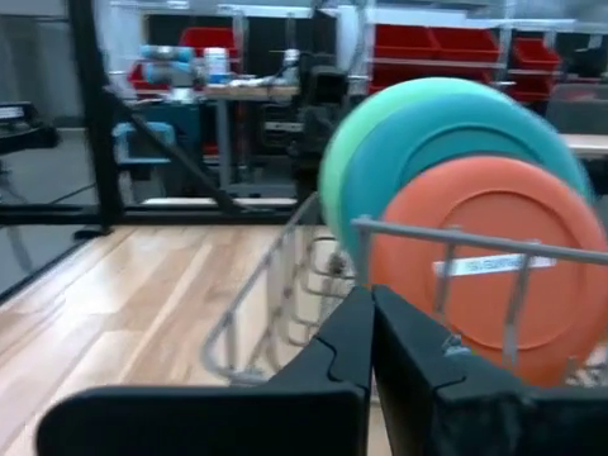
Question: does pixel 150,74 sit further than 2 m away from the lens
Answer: yes

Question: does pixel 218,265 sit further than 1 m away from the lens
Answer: no

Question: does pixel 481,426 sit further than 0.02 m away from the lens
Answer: yes

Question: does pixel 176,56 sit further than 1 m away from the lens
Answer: yes

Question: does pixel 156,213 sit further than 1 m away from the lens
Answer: no

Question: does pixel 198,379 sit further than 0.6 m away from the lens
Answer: no

